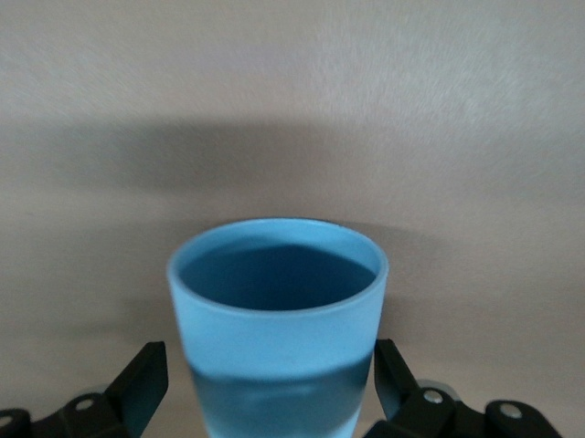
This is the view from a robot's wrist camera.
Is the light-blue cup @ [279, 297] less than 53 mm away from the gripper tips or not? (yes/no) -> Yes
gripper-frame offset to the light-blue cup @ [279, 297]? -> Right: 3 mm / up: 21 mm / forward: 12 mm
